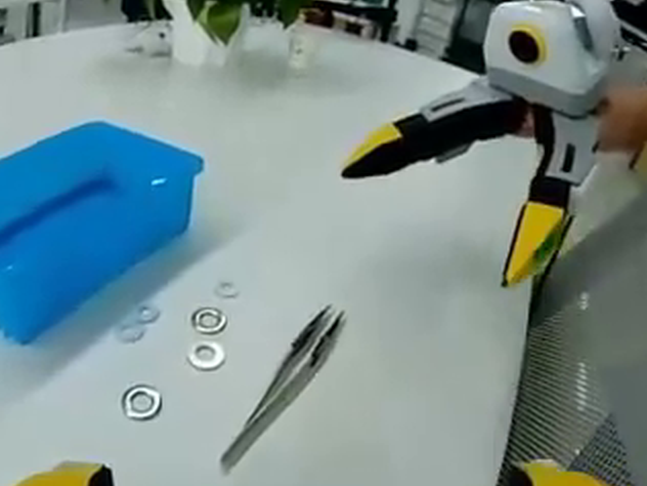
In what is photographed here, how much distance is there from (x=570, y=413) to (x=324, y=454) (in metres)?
0.181

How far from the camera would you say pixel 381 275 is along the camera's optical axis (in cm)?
30.8

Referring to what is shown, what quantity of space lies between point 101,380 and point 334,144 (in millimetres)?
392

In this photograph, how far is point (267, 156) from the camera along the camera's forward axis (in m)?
0.438

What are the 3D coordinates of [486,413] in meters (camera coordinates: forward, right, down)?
(0.221, 0.094, 0.095)

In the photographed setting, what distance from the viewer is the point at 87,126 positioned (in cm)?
30.0

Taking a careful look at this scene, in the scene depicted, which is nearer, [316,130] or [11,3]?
[316,130]

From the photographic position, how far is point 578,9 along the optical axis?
21.0 cm

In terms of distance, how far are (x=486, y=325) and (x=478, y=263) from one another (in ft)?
0.261

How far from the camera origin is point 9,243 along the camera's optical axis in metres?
0.240

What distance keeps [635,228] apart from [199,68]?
688mm

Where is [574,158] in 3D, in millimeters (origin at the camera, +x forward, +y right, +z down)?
(222, 148, -52)

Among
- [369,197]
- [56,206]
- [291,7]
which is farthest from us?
[291,7]

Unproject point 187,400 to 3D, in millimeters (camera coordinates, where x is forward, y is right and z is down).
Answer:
(188, -65, 74)

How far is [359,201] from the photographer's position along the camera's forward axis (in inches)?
15.60

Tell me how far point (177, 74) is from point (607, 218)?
0.634 metres

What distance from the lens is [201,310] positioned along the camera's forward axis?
0.790 feet

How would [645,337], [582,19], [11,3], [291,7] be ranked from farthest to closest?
1. [11,3]
2. [291,7]
3. [645,337]
4. [582,19]

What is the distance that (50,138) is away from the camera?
0.885ft

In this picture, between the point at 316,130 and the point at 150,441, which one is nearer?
the point at 150,441

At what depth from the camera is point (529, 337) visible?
0.323m

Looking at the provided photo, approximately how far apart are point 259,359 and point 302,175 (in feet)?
0.771

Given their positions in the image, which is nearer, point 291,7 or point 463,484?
point 463,484
